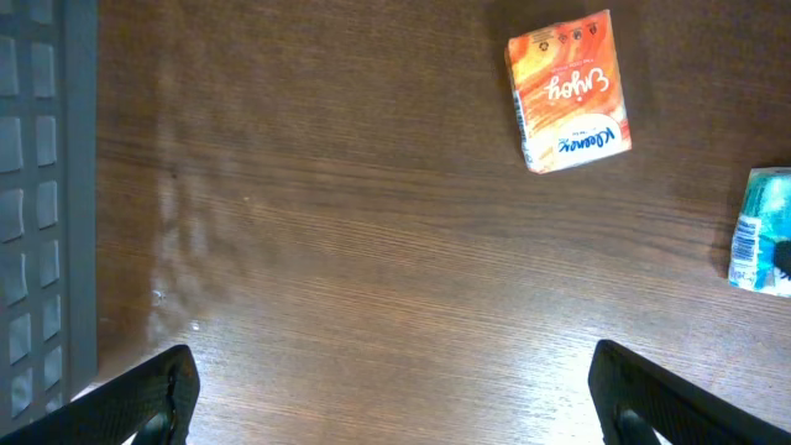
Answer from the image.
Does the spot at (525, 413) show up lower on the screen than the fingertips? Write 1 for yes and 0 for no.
1.

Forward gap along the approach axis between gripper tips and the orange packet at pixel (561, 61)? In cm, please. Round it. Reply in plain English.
Around 16 cm to go.

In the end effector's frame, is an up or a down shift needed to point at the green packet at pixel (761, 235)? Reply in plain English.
In the gripper's frame, pointing straight at the green packet at pixel (761, 235) requires the gripper to move down.

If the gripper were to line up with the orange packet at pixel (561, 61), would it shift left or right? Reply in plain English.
It's right for the orange packet at pixel (561, 61).

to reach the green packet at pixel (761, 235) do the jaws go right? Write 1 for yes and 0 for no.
1

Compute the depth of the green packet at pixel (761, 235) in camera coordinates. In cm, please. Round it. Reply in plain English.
Looks like 24 cm.

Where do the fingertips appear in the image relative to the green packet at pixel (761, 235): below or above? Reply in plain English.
In the image, the fingertips are below the green packet at pixel (761, 235).

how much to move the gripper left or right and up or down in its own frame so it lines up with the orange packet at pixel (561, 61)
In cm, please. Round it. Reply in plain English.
Go 9 cm to the right and 6 cm up.

